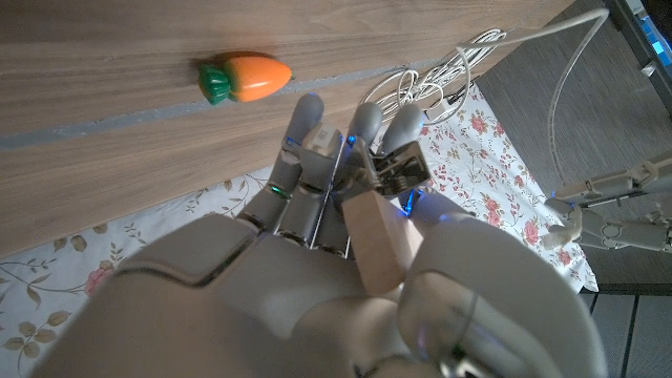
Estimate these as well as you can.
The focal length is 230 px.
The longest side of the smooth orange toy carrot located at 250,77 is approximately 90 mm.
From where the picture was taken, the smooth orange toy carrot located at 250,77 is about 224 mm away.
